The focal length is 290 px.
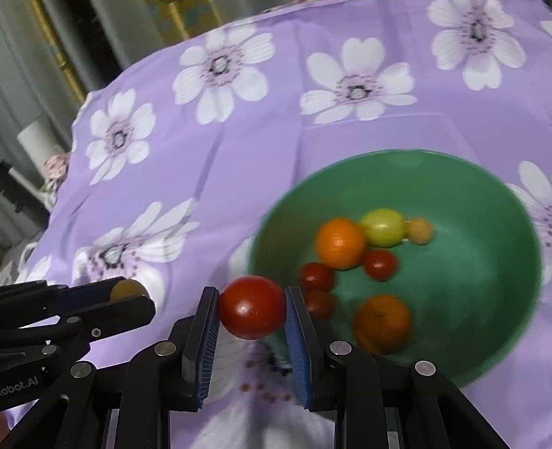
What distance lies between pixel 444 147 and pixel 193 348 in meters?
0.380

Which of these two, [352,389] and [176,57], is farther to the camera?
[176,57]

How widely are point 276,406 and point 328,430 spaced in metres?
0.039

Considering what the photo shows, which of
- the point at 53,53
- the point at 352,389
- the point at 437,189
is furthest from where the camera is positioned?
the point at 53,53

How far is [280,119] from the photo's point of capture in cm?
48.7

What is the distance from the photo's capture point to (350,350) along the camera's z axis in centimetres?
7.5

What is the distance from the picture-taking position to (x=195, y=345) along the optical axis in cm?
7.6

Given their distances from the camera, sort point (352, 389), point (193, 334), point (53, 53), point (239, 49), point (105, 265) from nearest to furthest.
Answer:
point (352, 389) → point (193, 334) → point (105, 265) → point (239, 49) → point (53, 53)

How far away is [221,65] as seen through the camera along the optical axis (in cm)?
52.7

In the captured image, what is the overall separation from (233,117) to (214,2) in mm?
624

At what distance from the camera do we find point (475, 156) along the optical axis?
0.297m

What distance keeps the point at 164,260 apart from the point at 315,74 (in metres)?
0.445

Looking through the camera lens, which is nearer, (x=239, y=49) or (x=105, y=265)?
(x=105, y=265)

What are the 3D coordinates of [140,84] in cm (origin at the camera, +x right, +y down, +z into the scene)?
(-31.7, -33.5, 56.6)

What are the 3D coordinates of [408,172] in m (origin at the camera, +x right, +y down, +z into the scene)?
(0.117, -0.044, 0.228)

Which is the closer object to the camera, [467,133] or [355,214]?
[355,214]

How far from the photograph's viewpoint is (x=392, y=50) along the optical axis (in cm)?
45.2

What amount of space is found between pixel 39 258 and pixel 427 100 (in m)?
0.813

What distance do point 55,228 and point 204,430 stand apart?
0.570 metres

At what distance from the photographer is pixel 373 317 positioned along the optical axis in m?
0.171

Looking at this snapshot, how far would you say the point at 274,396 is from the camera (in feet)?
0.549

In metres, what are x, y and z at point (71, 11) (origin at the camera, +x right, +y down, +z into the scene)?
(-0.789, -0.856, 0.670)

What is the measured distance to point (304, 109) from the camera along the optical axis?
1.640ft
